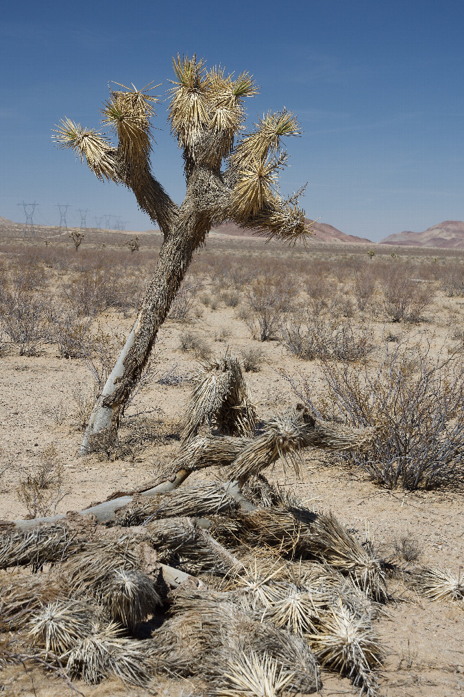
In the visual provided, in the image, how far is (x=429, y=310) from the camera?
16.6 m

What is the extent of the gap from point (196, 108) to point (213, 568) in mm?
4272

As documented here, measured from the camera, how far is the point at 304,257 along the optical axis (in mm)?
45278

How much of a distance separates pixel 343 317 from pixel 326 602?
503 inches

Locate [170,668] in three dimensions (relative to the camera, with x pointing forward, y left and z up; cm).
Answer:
(266, 28, -148)

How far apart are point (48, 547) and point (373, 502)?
2870 millimetres

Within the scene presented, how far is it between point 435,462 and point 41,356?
24.6ft

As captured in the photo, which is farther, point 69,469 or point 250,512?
point 69,469

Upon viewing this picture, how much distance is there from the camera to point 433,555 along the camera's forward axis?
157 inches

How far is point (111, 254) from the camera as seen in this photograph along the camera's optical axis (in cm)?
3391

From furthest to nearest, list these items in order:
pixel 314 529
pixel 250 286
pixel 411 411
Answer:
pixel 250 286
pixel 411 411
pixel 314 529

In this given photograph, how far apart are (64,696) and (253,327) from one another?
35.4 feet

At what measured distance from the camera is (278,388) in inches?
341

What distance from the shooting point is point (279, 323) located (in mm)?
13000

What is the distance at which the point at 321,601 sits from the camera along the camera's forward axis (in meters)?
2.95

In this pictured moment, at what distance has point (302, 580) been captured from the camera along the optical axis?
3146 millimetres

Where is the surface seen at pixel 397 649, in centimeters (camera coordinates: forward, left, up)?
(295, -86, -156)

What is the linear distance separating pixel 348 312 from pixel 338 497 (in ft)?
34.9

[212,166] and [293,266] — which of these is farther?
[293,266]

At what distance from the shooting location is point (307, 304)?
55.2ft

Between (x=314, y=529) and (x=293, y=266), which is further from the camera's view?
(x=293, y=266)

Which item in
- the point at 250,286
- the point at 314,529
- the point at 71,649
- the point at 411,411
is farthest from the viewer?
the point at 250,286

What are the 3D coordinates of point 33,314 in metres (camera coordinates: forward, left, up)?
(11.36, 4.02, 0.69)
